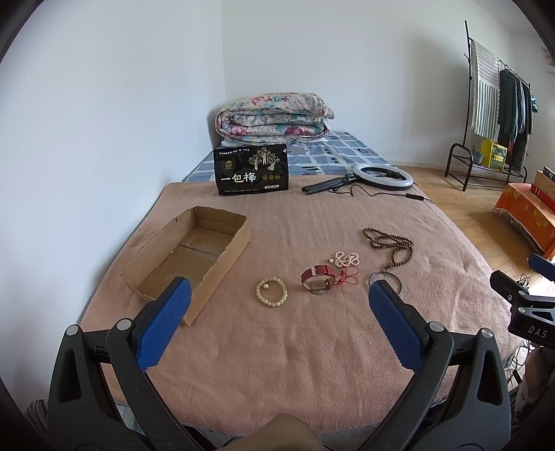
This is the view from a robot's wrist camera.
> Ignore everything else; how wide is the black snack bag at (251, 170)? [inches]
About 6.0 in.
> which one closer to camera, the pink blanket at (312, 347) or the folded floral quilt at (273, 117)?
The pink blanket, it seems.
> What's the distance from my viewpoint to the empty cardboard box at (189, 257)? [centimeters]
Its depth is about 43.7 cm.
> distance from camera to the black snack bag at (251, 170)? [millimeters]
It's 658 mm away.
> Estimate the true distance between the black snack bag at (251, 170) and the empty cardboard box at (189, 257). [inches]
Around 13.5 in.
